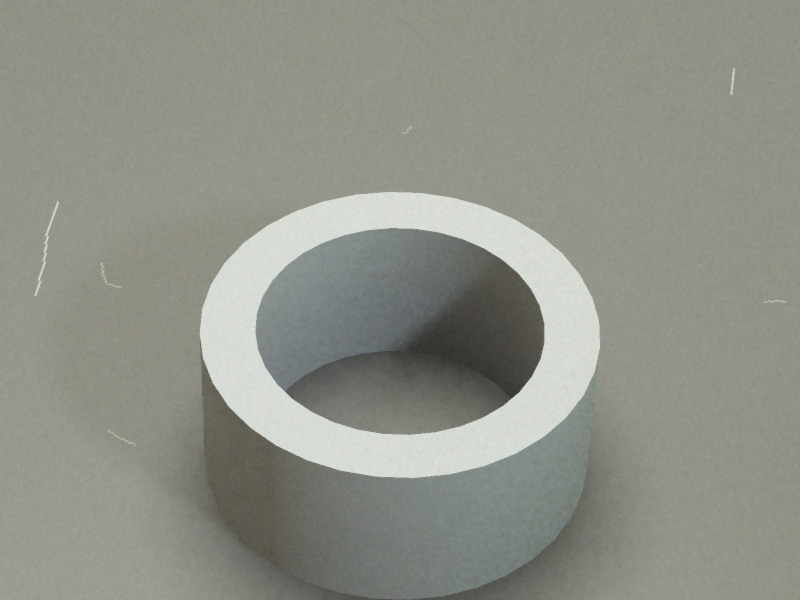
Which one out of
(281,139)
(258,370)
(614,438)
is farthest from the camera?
(281,139)

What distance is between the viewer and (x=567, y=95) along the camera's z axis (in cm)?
86.9

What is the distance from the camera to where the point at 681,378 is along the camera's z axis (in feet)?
2.569

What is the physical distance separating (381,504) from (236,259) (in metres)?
0.087

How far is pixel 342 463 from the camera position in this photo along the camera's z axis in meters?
0.693

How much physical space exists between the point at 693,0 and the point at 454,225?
186 mm

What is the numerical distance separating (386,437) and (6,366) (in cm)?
13.5

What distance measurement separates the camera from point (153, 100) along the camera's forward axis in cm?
86.3

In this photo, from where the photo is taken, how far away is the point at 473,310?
0.768 metres

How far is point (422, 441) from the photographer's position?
0.699m

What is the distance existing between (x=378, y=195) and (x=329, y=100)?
10.8 cm

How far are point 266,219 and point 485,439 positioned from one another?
0.152 m

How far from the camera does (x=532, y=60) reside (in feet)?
2.888

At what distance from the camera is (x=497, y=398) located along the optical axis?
776 mm

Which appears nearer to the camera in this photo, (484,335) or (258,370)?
(258,370)

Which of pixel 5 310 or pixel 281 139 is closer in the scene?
pixel 5 310

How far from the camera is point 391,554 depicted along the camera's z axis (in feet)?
2.334

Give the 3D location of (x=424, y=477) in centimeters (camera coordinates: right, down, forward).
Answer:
(0.6, 4.4, 69.1)

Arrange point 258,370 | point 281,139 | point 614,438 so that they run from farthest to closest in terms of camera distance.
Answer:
point 281,139
point 614,438
point 258,370

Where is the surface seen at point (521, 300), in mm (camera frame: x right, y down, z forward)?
(33, 0, 747)

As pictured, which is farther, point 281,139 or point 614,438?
point 281,139

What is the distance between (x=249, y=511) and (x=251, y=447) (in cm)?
2.6

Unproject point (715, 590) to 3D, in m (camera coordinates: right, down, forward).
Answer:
(0.083, 0.076, 0.729)
